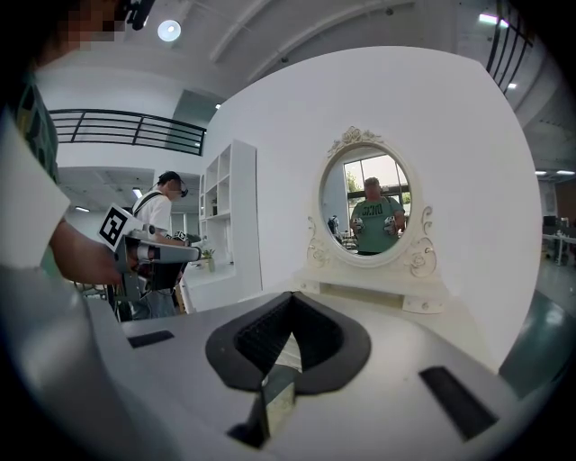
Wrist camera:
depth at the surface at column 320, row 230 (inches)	29.8
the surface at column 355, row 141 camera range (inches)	23.2
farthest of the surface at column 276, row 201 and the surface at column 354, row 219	surface at column 276, row 201
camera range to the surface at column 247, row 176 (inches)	44.9
